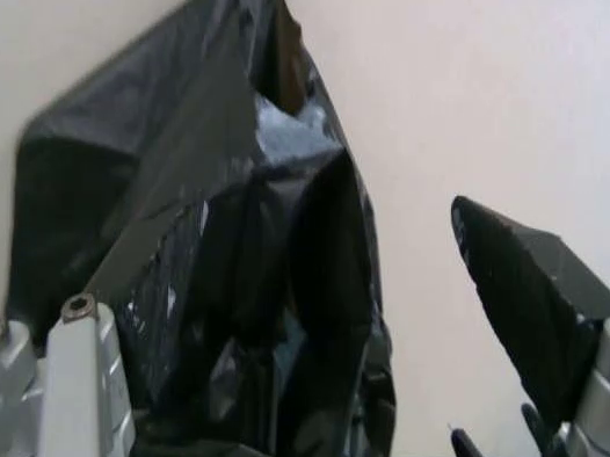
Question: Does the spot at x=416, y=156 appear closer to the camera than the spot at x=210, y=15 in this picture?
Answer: no

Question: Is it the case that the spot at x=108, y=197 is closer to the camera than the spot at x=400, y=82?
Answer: yes

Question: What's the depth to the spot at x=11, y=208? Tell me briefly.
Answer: Roughly 26.6 cm from the viewpoint.

